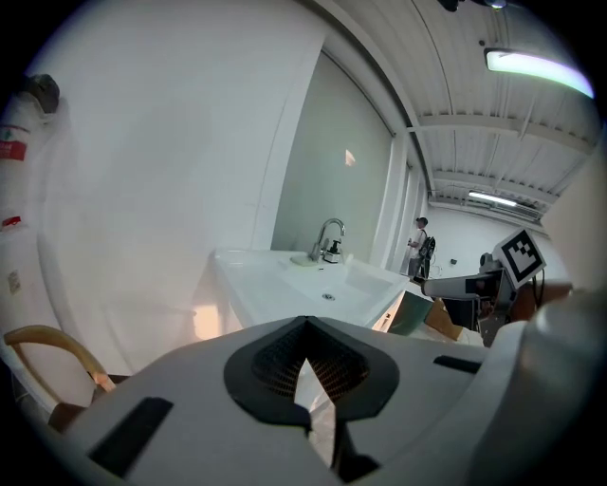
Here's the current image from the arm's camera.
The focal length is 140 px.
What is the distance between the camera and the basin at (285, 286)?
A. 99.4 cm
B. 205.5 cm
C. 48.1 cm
C. 48.1 cm
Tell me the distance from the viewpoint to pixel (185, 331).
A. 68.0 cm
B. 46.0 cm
B. 46.0 cm
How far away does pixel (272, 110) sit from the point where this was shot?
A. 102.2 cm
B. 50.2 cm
B. 50.2 cm
